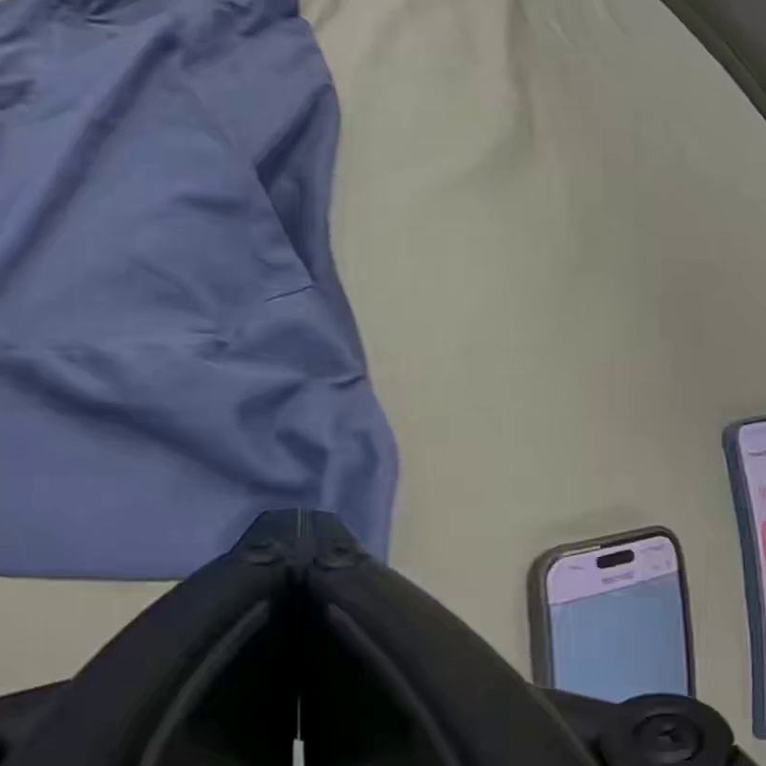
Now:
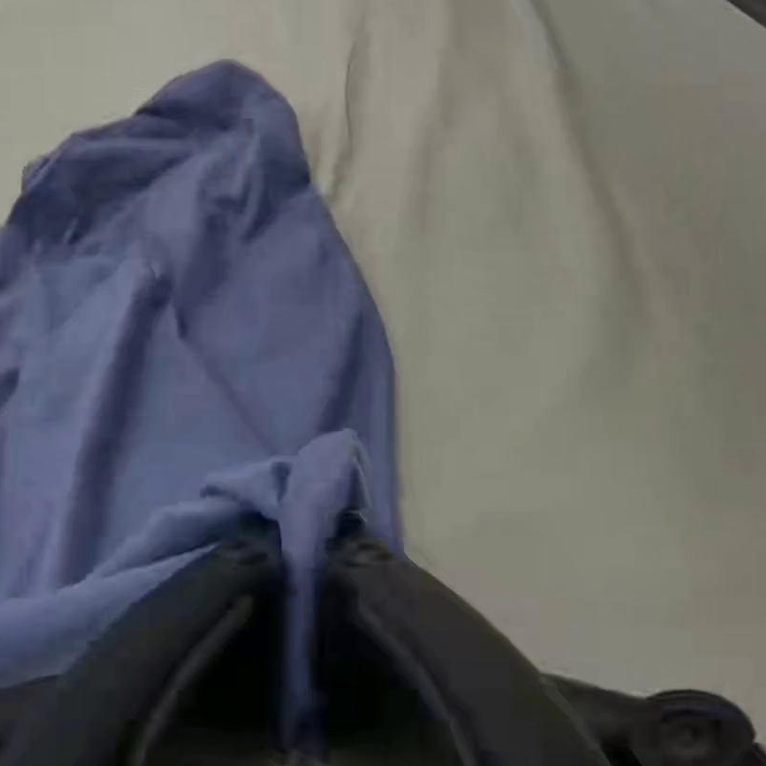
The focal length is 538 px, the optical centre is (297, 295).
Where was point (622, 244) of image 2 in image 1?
[528, 114]
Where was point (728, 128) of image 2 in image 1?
[636, 81]
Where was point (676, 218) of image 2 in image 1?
[574, 114]
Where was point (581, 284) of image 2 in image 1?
[490, 125]
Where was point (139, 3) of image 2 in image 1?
out of view
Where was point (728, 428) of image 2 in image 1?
[589, 243]
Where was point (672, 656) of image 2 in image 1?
[535, 380]
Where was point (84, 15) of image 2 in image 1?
out of view
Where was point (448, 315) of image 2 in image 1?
[386, 115]
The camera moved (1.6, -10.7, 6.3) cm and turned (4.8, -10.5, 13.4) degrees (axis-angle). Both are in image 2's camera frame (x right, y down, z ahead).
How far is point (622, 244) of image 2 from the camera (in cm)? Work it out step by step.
Match in image 1: (528, 114)
Lens distortion: too large to triangulate
Estimated depth ≈ 24.0 cm
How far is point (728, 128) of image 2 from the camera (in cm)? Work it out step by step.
Match in image 1: (636, 81)
Lens distortion: too large to triangulate
Estimated depth ≈ 26.7 cm
